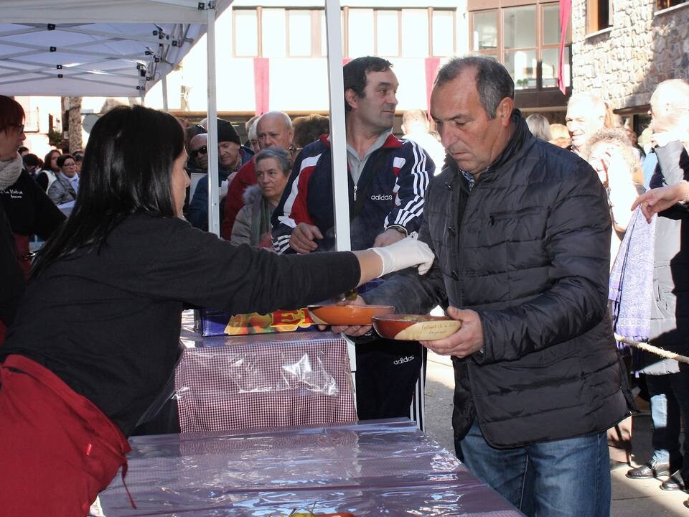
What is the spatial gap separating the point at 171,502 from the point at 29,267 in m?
3.23

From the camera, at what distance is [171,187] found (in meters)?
2.11

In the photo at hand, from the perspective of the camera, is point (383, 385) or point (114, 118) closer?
point (114, 118)

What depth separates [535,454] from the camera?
2.60 meters

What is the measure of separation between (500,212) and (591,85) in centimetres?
1642

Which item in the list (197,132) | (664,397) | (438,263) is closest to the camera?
(438,263)

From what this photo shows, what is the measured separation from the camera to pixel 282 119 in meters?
6.57

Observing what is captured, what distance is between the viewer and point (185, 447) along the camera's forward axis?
2687 millimetres

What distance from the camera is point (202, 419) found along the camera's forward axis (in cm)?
299

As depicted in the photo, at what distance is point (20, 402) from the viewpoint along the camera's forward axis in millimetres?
1936

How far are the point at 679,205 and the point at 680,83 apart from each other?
87 cm

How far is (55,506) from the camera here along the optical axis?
75.0 inches

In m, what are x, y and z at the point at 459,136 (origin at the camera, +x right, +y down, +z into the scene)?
(0.32, -0.34, 2.57)

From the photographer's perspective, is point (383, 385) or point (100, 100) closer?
point (383, 385)

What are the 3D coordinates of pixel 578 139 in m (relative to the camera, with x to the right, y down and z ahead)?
(1.55, -0.79, 6.11)

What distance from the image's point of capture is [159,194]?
2086 mm

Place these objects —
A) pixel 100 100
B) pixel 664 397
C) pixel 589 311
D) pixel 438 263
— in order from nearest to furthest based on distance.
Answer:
pixel 589 311, pixel 438 263, pixel 664 397, pixel 100 100

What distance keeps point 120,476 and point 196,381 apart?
64 centimetres

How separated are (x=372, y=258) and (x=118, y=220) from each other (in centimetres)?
75

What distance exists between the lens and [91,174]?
209 centimetres

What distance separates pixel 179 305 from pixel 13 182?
125 inches

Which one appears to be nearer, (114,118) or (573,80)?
(114,118)

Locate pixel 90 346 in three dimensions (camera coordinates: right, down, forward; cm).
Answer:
(-55, 19, 201)
